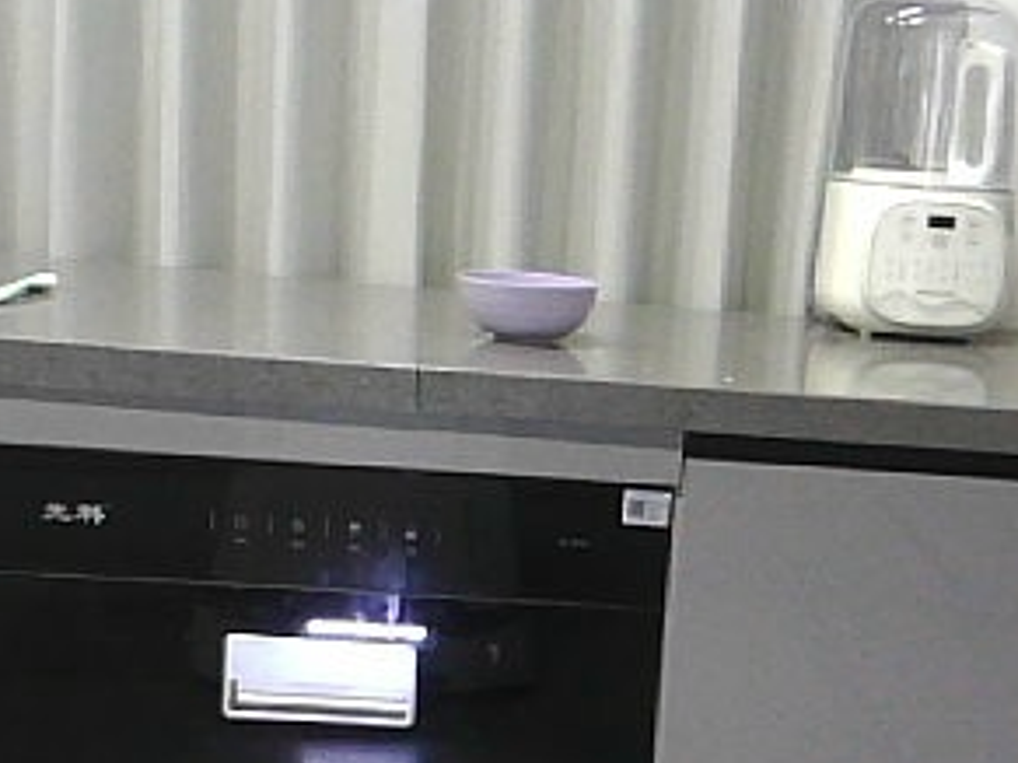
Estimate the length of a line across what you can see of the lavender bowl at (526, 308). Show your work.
Real size ~ 11.3 cm
Opposite edges: (470, 308), (592, 308)
Size in pixels = 592 - 470 = 122 px
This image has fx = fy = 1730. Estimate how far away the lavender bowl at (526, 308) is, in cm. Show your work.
Distance from the camera = focal length * real size / size in pixels = 1730 * 11.3 / 122 = 160.2 cm
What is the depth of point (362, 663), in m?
1.510
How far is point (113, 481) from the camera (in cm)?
145.7
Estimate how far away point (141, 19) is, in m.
2.019
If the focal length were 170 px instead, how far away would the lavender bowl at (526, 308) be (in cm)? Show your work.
Distance from the camera = focal length * real size / size in pixels = 170 * 11.3 / 122 = 15.7 cm
